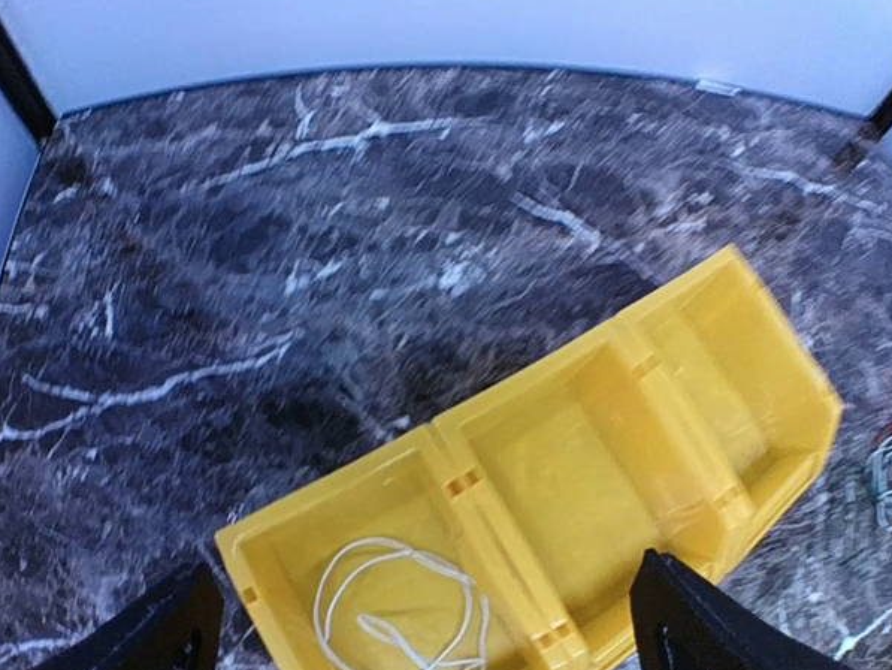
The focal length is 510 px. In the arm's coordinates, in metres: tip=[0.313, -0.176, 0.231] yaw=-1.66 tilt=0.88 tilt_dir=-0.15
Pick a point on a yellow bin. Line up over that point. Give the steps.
Yellow bin: pixel (673, 429)
Where the gripper would land: (399, 572)
Gap right in the image ~ 0.144 m
Gap up in the image ~ 0.065 m
Image right, in the arm's axes = (cos(yaw), sin(yaw)) = (cos(-1.66), sin(-1.66)) = (-0.089, -0.996)
Image up, in the arm's axes = (-sin(yaw), cos(yaw)) = (0.996, -0.089)
Move = gap right * image right + gap up * image up = 0.144 * (-0.089, -0.996) + 0.065 * (0.996, -0.089) = (0.052, -0.149) m
Target = tip + move = (0.313, -0.176) + (0.052, -0.149) = (0.365, -0.325) m
Length of the move = sqrt(0.052**2 + (-0.149)**2) = 0.158 m
Lined up before the move (within 0.02 m)? 0.158 >= 0.02, so no
